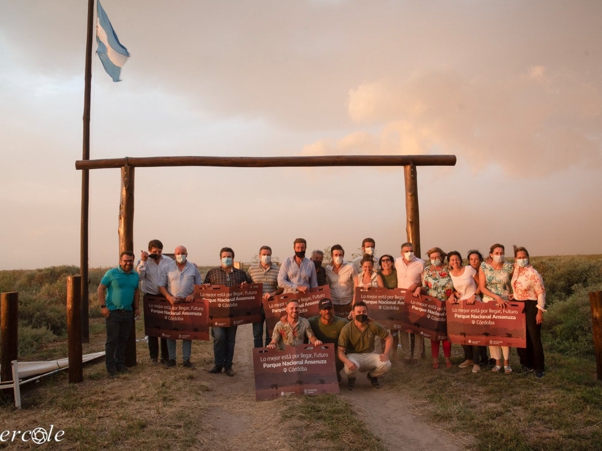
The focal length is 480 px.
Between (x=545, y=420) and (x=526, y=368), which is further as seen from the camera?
(x=526, y=368)

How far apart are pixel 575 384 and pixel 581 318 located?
5.18 metres

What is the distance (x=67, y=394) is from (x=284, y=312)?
3521 millimetres

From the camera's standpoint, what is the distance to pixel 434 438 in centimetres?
557

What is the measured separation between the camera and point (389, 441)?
5.54m

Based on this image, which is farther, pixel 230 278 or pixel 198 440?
pixel 230 278

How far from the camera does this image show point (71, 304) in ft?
25.7

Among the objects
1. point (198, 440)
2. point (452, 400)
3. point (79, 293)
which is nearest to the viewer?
point (198, 440)

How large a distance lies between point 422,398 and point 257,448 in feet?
9.20

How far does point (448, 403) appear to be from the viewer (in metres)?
6.45

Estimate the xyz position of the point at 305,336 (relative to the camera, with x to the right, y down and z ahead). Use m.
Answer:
(0.07, 1.82, 7.79)

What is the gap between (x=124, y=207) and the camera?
9.85 meters

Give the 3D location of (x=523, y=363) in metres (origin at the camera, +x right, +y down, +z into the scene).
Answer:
(3.66, 2.28, 7.79)

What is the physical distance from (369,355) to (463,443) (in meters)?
2.38

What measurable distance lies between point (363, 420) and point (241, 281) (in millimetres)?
3382

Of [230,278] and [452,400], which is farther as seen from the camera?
[230,278]

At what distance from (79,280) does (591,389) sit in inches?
314

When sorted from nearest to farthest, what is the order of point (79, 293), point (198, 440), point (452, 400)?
point (198, 440), point (452, 400), point (79, 293)

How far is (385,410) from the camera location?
6593mm

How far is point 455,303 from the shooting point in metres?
7.88

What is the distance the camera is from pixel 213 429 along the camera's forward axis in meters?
5.85

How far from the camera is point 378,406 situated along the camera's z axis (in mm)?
6735

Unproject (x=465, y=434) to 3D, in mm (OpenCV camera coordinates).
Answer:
(1929, 2460, 5555)
